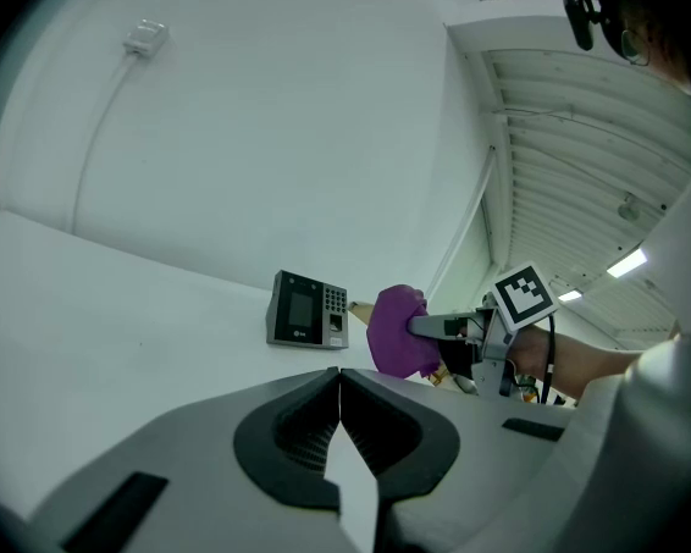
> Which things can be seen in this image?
The image shows a device with a screen and keypad, a purple object, a black-and-white square marker, a person's arm, cables and gripper jaws.
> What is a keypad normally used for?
A keypad is normally used for entering numbers or codes into a device.
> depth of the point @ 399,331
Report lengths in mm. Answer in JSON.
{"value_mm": 270}
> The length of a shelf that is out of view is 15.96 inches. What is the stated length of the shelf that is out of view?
15.96 inches
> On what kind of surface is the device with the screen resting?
A plain white surface
